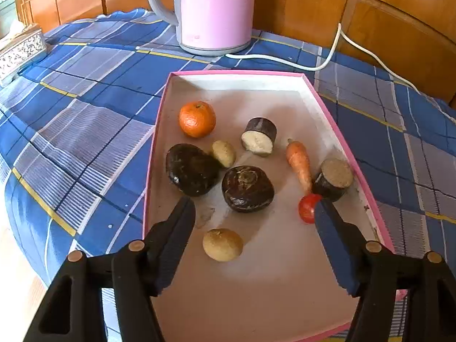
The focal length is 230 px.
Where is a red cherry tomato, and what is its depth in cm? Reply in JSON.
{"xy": [308, 208], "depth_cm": 17.5}
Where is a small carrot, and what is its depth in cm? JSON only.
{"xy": [300, 163], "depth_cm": 21.4}
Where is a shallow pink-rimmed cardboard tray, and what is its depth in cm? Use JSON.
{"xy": [292, 106], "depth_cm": 29.6}
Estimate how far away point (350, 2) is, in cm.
40.3
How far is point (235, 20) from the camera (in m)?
0.343
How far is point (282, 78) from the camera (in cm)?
30.4
